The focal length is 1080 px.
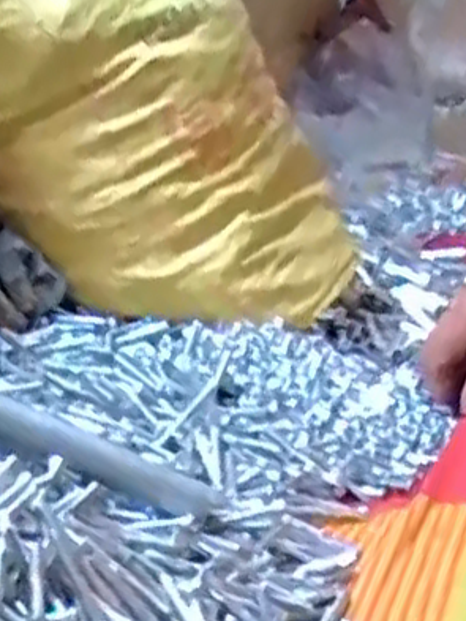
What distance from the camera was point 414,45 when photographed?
2.33 meters

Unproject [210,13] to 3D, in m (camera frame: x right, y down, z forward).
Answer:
(-0.020, -0.244, 0.936)

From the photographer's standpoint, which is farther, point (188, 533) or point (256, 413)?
point (256, 413)

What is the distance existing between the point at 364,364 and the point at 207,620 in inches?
16.11

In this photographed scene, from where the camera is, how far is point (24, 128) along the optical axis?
83.8 cm

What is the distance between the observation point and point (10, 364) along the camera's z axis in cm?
81.3

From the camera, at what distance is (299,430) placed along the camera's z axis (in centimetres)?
78.8

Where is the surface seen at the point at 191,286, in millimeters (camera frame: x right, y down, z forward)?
(-34, -19, 895)

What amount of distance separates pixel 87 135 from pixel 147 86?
0.248 ft

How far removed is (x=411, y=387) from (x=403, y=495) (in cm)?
19.2

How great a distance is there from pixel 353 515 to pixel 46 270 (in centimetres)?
32.7

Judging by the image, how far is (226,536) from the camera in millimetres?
619

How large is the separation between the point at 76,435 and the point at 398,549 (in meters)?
0.22

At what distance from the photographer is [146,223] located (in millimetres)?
864

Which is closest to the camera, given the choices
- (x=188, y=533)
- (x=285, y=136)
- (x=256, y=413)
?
(x=188, y=533)

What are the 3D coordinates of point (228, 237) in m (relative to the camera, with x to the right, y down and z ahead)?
(-0.005, -0.058, 0.891)

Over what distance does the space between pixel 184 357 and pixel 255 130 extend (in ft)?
0.70

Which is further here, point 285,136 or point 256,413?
point 285,136

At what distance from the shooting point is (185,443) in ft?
2.40

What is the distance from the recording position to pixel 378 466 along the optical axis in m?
0.77

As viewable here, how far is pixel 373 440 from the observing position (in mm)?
794

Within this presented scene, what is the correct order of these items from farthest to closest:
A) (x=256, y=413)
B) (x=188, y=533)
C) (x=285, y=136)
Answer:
(x=285, y=136)
(x=256, y=413)
(x=188, y=533)

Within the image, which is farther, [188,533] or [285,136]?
[285,136]
